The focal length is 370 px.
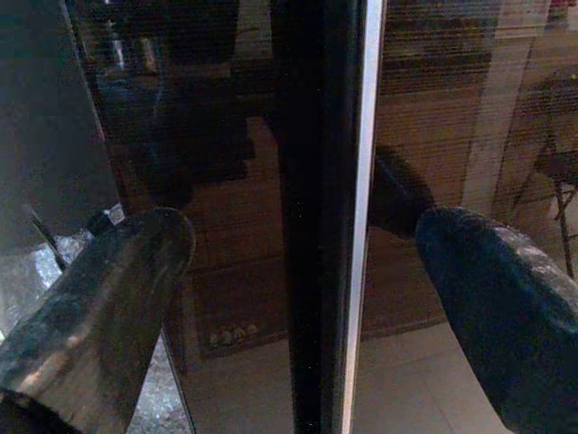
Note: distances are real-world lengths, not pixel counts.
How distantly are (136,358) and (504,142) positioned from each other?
0.11 metres

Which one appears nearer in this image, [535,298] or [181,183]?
[535,298]

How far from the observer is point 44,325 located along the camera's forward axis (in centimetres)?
5.4

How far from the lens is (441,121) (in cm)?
9.6

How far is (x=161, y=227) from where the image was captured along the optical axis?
8.1cm

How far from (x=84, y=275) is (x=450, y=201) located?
0.313ft

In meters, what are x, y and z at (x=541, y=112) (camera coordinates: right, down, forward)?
(0.069, -0.027, 0.099)

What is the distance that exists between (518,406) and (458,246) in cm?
3.3

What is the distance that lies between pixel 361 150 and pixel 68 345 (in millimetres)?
75

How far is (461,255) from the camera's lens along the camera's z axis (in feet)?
0.26

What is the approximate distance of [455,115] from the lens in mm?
96

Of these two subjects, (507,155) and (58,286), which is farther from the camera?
(507,155)

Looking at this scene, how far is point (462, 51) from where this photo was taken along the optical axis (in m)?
0.09

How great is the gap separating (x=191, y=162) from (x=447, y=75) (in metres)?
0.07

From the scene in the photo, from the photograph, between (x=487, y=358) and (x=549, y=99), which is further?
(x=549, y=99)

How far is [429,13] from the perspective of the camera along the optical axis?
0.08 m

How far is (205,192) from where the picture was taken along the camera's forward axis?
0.341 feet

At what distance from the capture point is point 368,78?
3.34 inches

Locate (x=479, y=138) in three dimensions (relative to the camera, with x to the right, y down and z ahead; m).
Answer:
(0.052, -0.020, 0.100)

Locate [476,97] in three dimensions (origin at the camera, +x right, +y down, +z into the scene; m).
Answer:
(0.048, -0.030, 0.094)

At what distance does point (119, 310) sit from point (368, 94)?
0.229ft
